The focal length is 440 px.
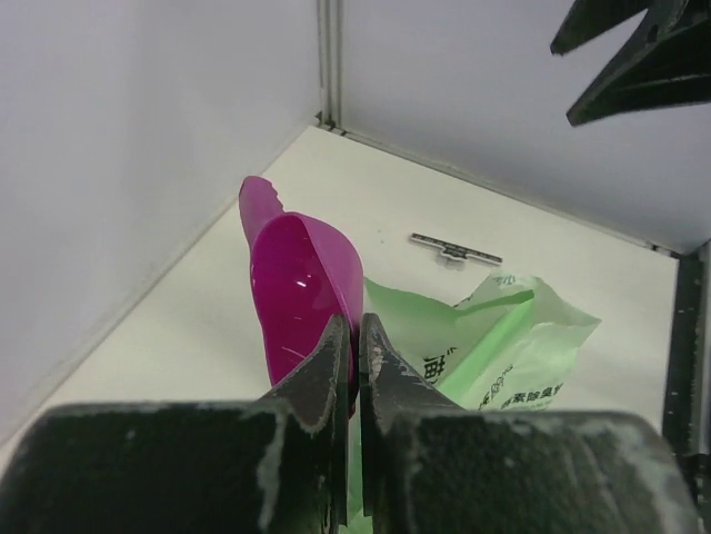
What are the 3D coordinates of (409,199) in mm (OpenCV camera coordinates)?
(82, -115, 754)

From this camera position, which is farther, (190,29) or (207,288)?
(207,288)

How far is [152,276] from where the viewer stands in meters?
0.621

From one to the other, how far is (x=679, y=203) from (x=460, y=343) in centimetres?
62.0

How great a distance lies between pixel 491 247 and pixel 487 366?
0.466 metres

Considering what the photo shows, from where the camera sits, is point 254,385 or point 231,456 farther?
point 254,385

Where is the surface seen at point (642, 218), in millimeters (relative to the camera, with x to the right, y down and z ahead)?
(494, -84, 756)

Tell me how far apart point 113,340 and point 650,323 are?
0.759 metres

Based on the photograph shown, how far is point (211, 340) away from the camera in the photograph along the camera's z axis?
1.914 ft

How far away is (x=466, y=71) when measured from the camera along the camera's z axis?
2.342ft

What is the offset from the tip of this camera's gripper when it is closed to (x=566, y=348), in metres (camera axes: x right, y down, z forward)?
(0.169, 0.048, 0.203)

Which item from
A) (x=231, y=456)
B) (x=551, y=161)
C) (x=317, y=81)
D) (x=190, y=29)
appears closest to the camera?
(x=231, y=456)

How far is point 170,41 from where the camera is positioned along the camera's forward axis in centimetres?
49.3

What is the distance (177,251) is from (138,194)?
5.10 inches

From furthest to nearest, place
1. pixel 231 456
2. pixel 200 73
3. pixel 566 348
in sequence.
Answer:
pixel 200 73
pixel 566 348
pixel 231 456

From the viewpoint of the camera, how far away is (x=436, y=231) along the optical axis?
0.715m

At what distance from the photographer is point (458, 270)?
67.0 cm

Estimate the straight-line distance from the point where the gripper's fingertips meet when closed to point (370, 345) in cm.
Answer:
3.9

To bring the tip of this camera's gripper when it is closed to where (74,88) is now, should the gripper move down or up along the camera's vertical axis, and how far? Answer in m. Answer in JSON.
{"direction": "up", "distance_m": 0.192}

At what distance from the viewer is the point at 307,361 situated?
101mm

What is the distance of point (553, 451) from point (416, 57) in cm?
79.8

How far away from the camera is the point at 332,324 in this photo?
0.131m

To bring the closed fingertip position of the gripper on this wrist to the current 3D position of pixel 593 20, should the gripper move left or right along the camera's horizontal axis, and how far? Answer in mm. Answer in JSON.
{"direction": "right", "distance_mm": 157}

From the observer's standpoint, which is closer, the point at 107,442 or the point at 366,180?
the point at 107,442

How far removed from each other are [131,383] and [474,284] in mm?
491

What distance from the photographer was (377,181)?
777 millimetres

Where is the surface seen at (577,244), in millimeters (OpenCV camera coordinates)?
(354, -36, 711)
